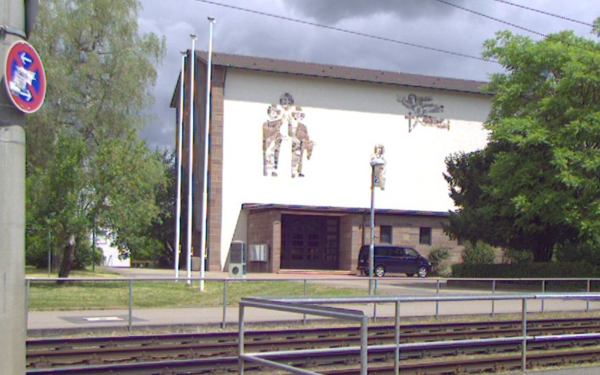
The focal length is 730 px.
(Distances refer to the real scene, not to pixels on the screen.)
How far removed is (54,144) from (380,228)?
31.6 metres

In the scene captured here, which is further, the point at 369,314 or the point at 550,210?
the point at 550,210

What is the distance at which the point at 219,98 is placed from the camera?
53377 mm

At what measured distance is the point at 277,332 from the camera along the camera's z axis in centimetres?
1405

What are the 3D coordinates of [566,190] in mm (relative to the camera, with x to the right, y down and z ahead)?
(9623, 133, 27012)

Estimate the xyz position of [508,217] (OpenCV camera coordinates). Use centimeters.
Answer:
(814, 117, 2908)

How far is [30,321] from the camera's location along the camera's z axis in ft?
42.8

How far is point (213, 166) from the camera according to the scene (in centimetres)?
5284

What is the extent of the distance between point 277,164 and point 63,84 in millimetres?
25899

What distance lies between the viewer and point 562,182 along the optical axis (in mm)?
27298

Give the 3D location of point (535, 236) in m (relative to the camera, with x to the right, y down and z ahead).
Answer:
(9.87, 2.02, 31.20)

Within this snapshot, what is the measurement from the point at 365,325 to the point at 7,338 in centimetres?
709

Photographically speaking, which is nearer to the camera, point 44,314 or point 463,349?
point 463,349

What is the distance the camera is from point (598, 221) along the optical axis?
26587mm

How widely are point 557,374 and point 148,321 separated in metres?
8.21

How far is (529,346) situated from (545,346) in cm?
46

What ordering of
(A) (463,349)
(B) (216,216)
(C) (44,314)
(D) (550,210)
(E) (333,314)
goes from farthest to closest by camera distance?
(B) (216,216), (D) (550,210), (E) (333,314), (C) (44,314), (A) (463,349)

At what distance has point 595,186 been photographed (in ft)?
100

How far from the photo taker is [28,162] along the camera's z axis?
21.3 metres

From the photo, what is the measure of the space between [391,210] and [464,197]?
57.7 feet

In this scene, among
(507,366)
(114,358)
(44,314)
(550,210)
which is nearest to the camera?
(507,366)

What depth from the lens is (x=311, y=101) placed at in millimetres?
55748

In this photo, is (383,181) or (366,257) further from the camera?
(383,181)
